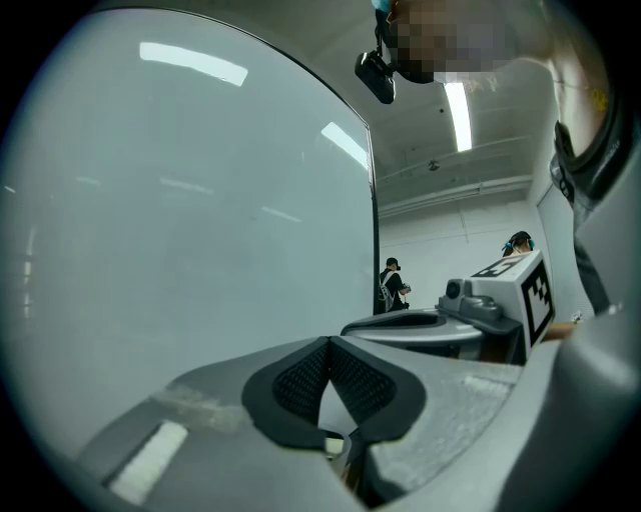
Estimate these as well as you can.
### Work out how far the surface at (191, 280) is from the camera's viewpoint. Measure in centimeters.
11 cm.

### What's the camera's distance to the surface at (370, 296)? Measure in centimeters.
29 cm.

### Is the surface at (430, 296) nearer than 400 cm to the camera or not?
Yes.

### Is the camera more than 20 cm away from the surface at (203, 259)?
No.

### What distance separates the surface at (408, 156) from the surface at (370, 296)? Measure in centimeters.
284 cm.

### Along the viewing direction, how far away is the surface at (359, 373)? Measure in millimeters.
68 mm.

